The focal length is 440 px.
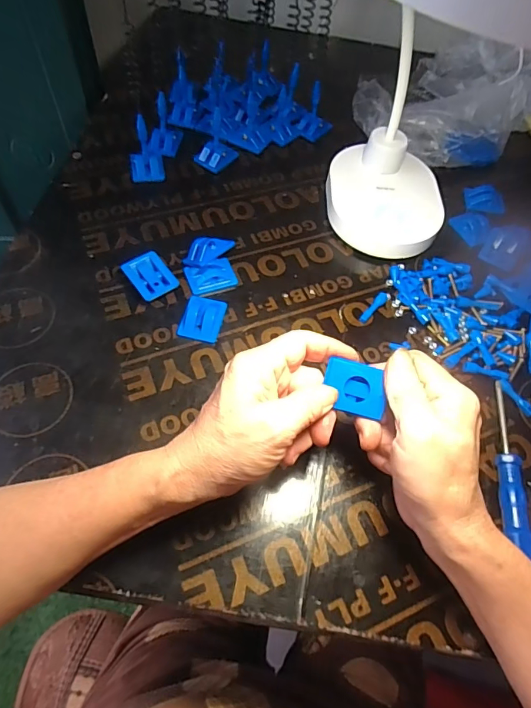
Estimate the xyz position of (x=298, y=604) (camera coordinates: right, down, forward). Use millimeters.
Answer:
(21, 163, 284)

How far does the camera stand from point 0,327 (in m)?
0.37

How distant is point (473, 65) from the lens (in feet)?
1.96

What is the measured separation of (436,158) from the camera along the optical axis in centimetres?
52.0

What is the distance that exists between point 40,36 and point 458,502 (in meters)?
0.76

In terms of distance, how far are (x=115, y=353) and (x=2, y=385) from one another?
0.287ft

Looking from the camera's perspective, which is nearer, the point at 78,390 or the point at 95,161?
the point at 78,390

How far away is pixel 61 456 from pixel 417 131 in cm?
52.1

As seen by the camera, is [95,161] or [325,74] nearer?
[95,161]

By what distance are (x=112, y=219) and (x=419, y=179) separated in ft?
1.08

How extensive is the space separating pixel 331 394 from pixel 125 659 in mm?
387

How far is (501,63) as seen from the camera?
584 mm

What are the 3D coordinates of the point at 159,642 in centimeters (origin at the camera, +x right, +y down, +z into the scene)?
(-11.3, 30.6, 46.3)

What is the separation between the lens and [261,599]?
11.15 inches

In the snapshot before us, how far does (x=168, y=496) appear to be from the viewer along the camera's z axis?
0.25 meters

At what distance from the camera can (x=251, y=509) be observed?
310 millimetres

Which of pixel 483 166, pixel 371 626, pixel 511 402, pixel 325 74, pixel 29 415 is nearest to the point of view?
pixel 371 626

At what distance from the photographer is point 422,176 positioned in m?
0.48

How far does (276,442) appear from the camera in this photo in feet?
0.81

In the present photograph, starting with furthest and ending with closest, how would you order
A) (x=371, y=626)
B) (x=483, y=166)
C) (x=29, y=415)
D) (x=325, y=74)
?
(x=325, y=74) > (x=483, y=166) > (x=29, y=415) > (x=371, y=626)

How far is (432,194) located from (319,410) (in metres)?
0.32

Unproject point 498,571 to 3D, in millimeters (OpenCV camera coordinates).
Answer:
(130, 121, 244)

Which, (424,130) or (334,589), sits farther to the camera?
(424,130)
